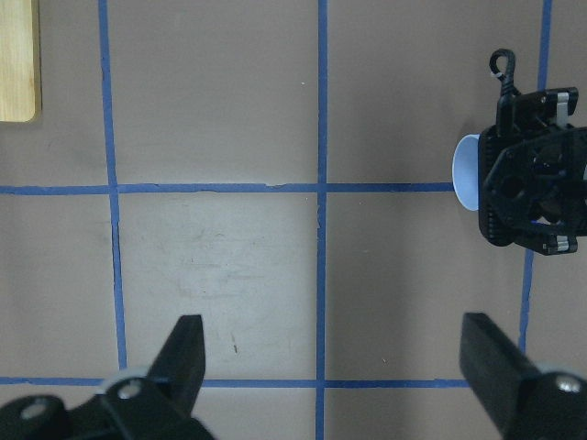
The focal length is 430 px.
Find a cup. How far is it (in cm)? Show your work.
Location: (465, 174)
Opposite edges: (465, 207), (466, 135)
Span in pixels = √((466 - 465)² + (207 - 135)²) = 72 px
Actual span ≈ 7.7 cm
Distance from the camera = focal length · actual span / span in pixels = 430 · 7.7 / 72 = 46.0 cm
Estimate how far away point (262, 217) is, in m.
0.493
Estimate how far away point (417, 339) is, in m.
0.511
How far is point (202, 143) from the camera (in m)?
0.482
